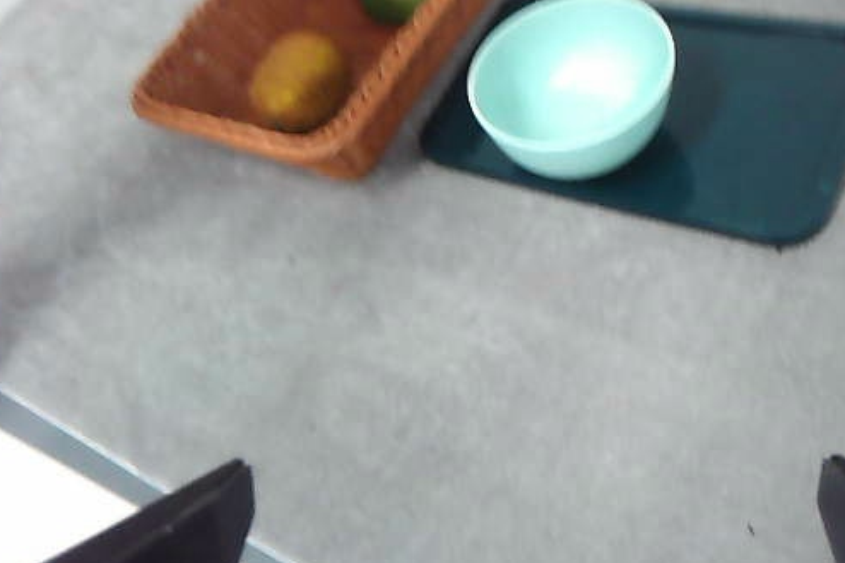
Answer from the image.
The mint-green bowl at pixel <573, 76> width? Probably around 122mm.
